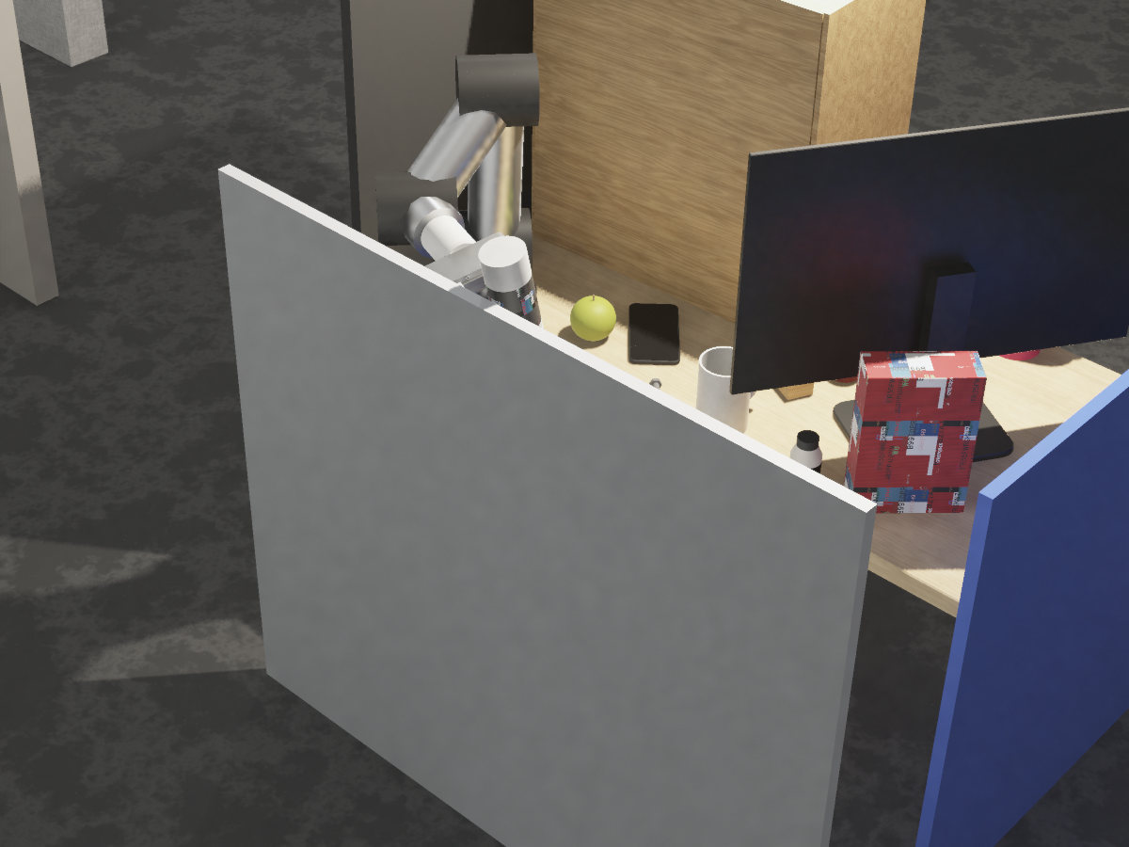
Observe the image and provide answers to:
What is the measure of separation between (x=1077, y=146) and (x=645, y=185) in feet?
2.27

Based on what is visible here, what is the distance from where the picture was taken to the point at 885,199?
2.56 meters

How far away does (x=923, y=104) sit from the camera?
4.93 meters

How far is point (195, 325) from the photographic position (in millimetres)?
4089

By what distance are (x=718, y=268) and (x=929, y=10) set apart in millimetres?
2628

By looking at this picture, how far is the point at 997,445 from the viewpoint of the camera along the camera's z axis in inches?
109.57

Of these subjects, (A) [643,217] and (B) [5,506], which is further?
(B) [5,506]

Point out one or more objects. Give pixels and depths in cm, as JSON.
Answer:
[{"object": "box", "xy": [914, 429], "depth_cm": 259.1}]

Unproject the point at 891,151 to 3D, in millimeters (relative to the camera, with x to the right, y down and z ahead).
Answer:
(412, -342, 2523)

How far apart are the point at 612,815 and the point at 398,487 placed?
0.54 meters

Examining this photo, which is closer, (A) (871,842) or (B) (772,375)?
(B) (772,375)

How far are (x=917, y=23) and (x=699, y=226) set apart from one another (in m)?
0.43

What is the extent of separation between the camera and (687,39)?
283.9cm

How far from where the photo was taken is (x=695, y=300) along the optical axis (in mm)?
3068

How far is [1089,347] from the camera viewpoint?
4081 millimetres

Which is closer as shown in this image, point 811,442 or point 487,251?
point 487,251

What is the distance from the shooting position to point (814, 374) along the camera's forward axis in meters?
2.70

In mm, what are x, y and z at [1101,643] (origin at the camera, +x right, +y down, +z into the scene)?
(799, 327, 2980)
